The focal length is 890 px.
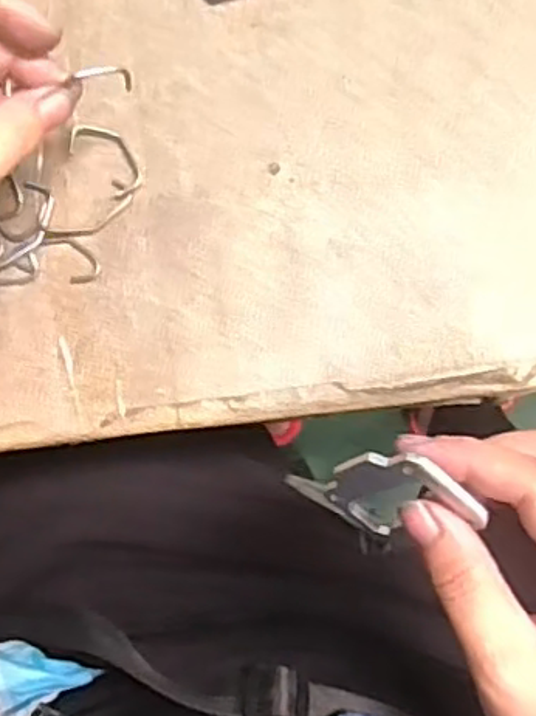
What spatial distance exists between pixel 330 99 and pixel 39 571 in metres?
0.24

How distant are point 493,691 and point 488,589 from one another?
2.9cm

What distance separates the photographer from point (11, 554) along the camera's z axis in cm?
42.1

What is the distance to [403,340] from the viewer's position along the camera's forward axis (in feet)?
1.18

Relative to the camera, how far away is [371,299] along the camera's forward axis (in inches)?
14.14

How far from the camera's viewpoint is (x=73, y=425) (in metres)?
0.35

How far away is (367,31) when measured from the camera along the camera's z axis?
0.36 m

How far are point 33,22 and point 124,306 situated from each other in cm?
11.0

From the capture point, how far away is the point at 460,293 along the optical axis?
360 mm

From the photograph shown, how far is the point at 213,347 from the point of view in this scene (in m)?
0.36

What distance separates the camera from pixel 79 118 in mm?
353

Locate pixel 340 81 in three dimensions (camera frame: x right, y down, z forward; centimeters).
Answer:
(2.8, -10.9, 36.2)

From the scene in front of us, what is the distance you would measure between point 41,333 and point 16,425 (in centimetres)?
3.8

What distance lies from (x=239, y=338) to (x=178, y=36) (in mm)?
122

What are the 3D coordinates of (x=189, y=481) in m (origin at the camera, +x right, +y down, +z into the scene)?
(-0.041, 0.065, 0.455)

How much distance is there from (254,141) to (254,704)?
0.714ft

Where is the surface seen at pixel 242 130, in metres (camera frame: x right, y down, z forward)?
(-0.011, -0.089, 0.360)

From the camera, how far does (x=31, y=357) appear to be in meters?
0.35
